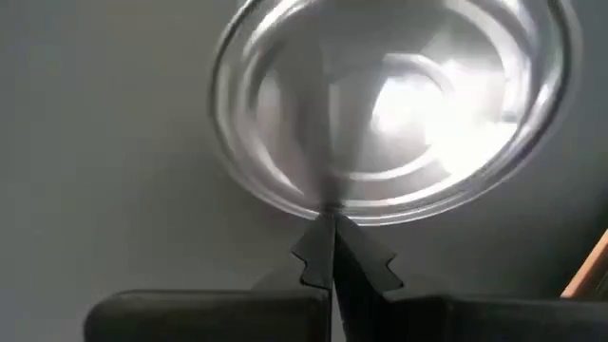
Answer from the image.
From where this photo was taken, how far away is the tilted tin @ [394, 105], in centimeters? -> 12.2 centimeters or so.
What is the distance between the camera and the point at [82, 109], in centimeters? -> Maybe 11.7 centimeters.
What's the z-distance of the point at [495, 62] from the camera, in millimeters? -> About 120 millimeters from the camera.
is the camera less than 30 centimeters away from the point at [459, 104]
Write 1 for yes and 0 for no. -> 1
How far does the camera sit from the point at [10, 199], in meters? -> It's roughly 0.117 meters from the lens.
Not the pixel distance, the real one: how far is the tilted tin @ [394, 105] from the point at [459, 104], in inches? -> Best guess: 1.1 inches.
